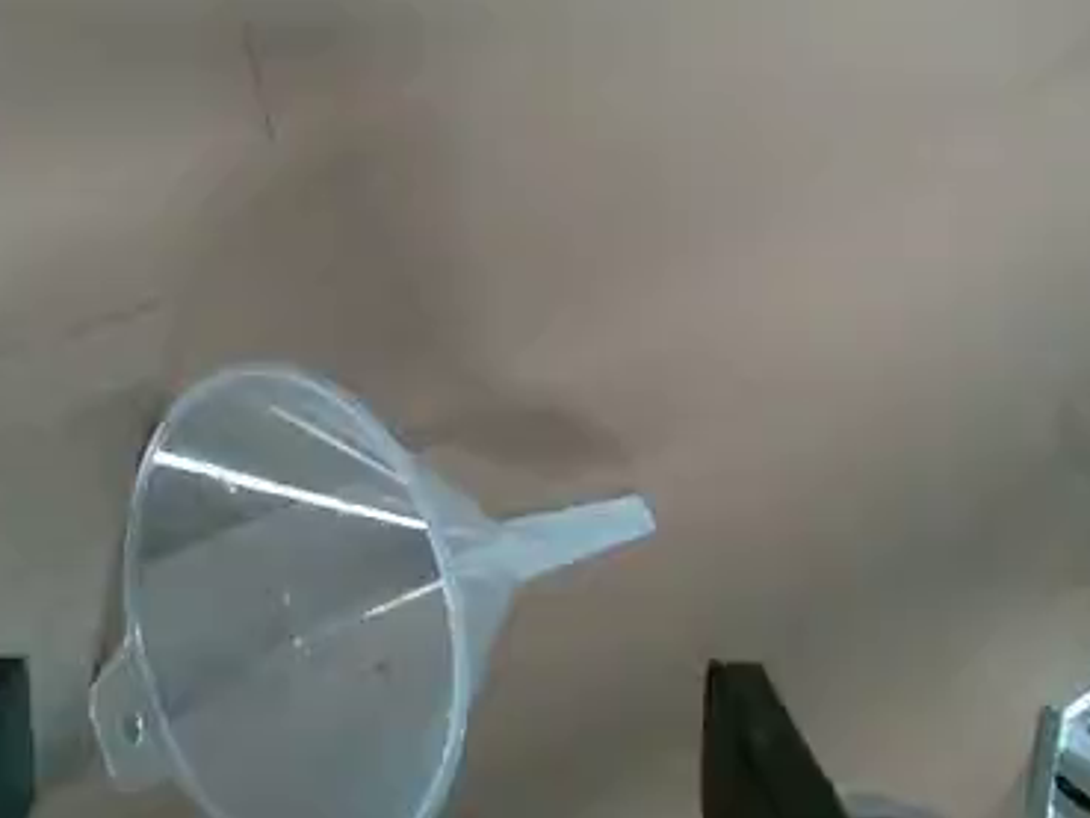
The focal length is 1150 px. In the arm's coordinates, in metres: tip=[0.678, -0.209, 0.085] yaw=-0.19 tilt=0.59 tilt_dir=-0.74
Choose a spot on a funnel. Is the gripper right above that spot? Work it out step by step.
Funnel: at (317, 592)
Going straight down, the gripper lands at: (185, 427)
Gap right in the image ≈ 0.025 m
Gap up in the image ≈ -0.049 m
Image right, in the arm's axes = (cos(yaw), sin(yaw)) = (cos(-0.19), sin(-0.19)) = (0.982, -0.189)
Image up, in the arm's axes = (-sin(yaw), cos(yaw)) = (0.189, 0.982)
Move = gap right * image right + gap up * image up = 0.025 * (0.982, -0.189) + (-0.049) * (0.189, 0.982) = (0.015, -0.053) m
Goal = tip + move = (0.678, -0.209) + (0.015, -0.053) = (0.693, -0.262) m
Distance to move = sqrt(0.015^2 + (-0.053)^2) = 0.055 m
Lined up (within 0.02 m)? 0.055 >= 0.02, so no
